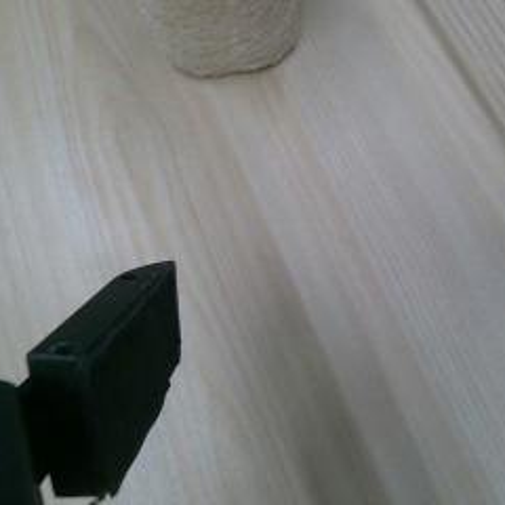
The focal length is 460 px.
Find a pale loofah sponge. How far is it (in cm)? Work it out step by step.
Pixel: (226, 36)
Edges: (163, 37), (295, 37)
Size in the image = 295 - 163 = 132 px
Actual size ~ 5.1 cm
Depth = focal length * actual size / size in the image = 460 * 5.1 / 132 = 17.8 cm
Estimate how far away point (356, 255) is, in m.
0.166
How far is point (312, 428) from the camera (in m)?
0.150
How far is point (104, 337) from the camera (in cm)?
6.7
